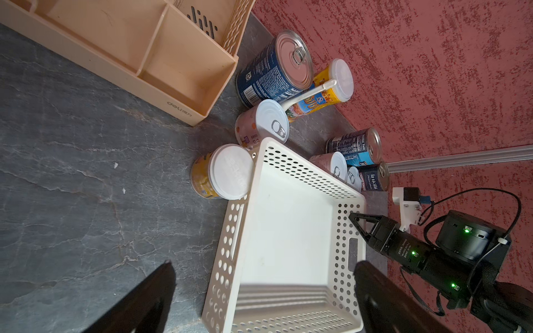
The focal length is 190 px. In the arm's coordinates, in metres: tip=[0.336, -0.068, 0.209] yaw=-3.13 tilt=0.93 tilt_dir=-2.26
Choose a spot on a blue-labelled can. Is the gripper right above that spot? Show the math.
Blue-labelled can: pixel (276, 75)
Going straight down, the gripper lands at: (164, 230)
Offset right in the image: about 0.109 m
Offset up in the image: about 0.208 m
Image right, in the arm's axes = (cos(yaw), sin(yaw)) = (cos(-3.13), sin(-3.13)) = (-1.000, -0.012)
Image up, in the arm's axes = (-sin(yaw), cos(yaw)) = (0.012, -1.000)
Move = offset right * image right + offset up * image up = 0.109 * (-1.000, -0.012) + 0.208 * (0.012, -1.000) = (-0.107, -0.209) m
New position = tip + move = (0.336, -0.068) + (-0.107, -0.209) = (0.229, -0.277) m
Length of the move = sqrt((-0.107)^2 + (-0.209)^2) = 0.235 m
Lined up (within 0.02 m)? 0.235 >= 0.02, so no
